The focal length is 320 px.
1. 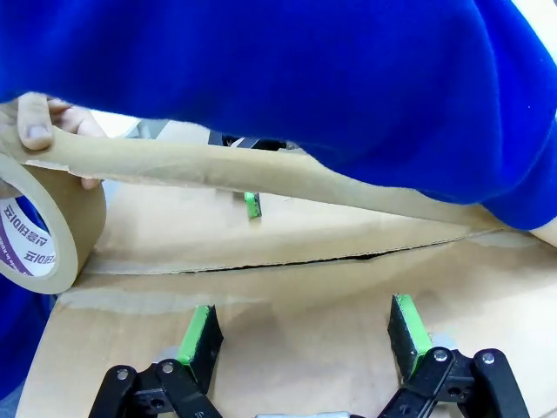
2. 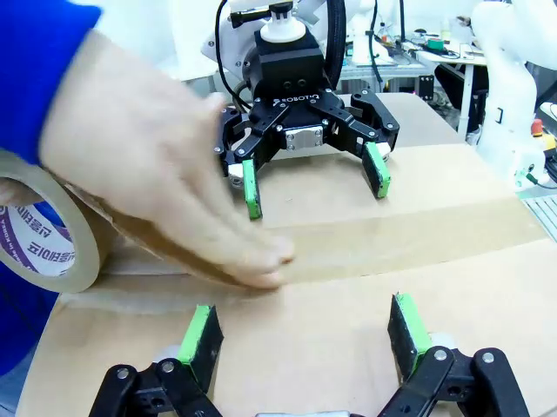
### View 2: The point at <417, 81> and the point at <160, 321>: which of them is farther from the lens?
The point at <417, 81>.

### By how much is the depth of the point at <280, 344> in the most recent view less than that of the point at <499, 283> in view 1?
117 millimetres.

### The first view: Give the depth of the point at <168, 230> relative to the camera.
Roughly 383 millimetres.

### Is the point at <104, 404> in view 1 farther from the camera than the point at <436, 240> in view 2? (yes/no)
No.

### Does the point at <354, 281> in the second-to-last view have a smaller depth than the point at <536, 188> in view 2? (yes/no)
Yes.

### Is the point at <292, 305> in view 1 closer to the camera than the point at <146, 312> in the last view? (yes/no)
No.

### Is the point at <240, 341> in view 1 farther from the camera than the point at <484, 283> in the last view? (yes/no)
Yes.

